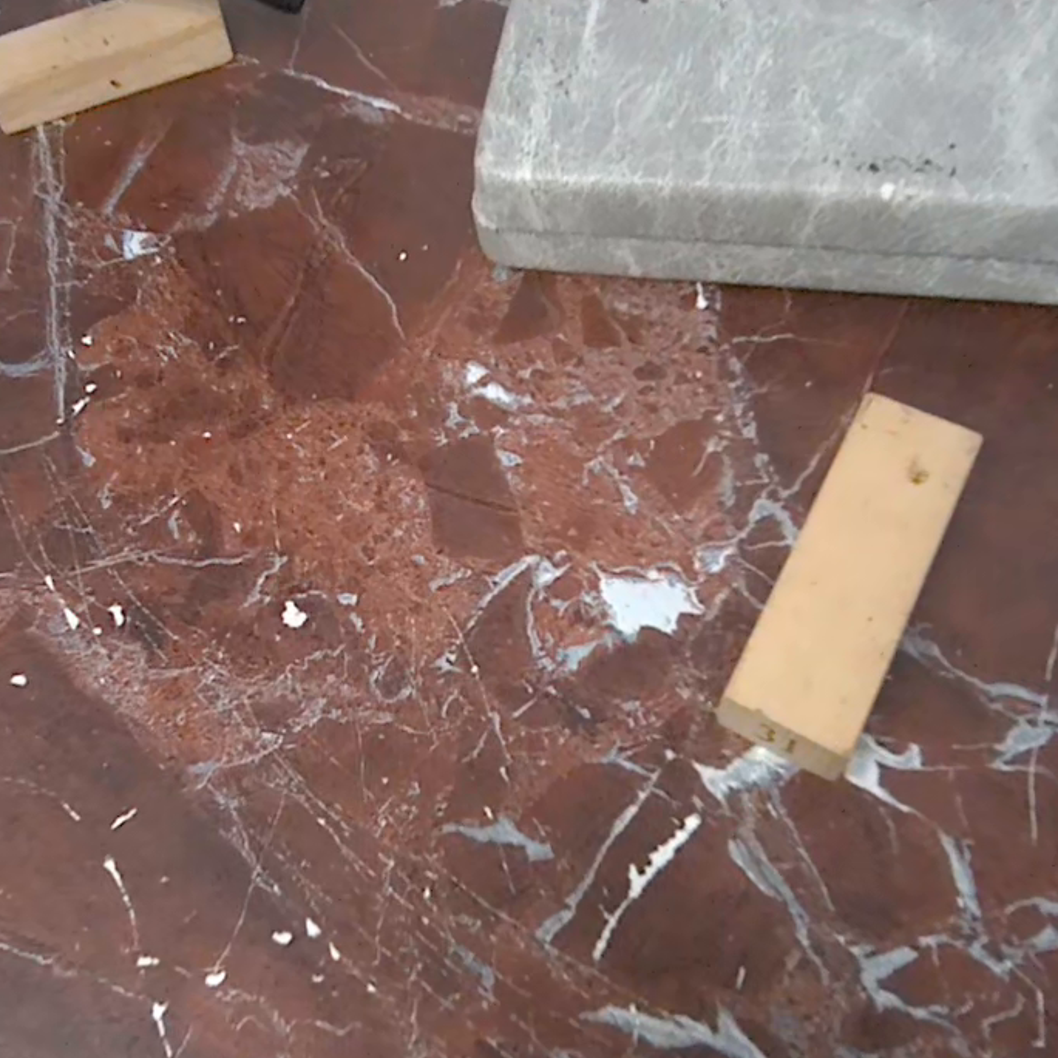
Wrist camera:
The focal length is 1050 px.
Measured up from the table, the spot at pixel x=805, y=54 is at 3 centimeters.
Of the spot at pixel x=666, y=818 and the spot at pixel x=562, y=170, the spot at pixel x=666, y=818 is lower.
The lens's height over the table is 21 centimeters.
